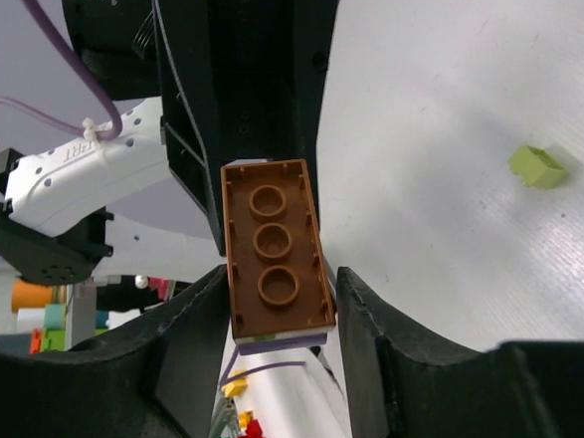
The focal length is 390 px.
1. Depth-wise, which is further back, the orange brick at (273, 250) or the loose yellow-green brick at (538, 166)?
The loose yellow-green brick.
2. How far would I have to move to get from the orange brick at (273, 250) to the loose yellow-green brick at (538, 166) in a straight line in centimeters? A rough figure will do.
27 cm.
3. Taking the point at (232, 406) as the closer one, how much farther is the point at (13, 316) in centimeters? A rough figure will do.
151 cm.
